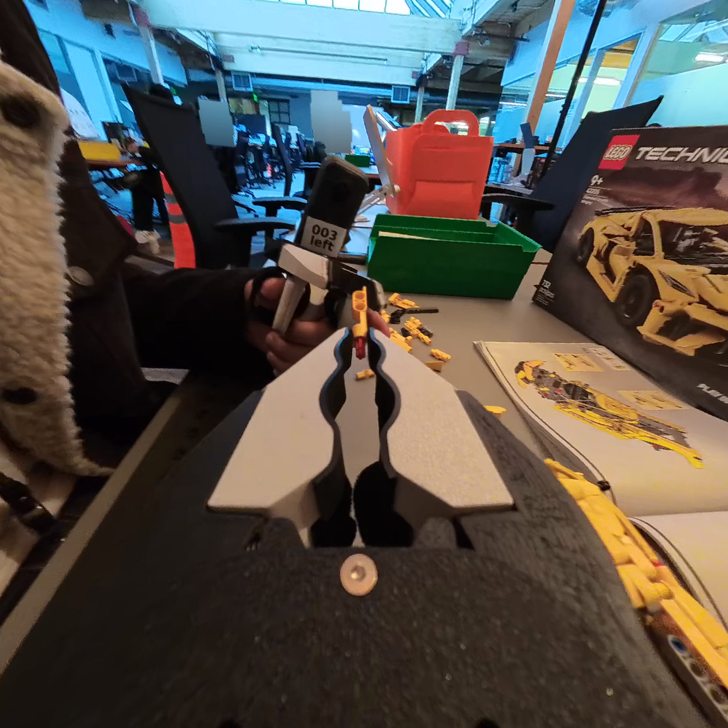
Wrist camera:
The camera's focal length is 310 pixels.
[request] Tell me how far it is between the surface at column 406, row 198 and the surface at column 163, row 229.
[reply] 3.23 m.
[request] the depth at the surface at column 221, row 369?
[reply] 0.35 m.
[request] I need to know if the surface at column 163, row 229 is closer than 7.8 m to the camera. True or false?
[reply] True.
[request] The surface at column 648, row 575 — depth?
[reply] 0.14 m.
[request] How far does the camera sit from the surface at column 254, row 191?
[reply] 4.78 m.
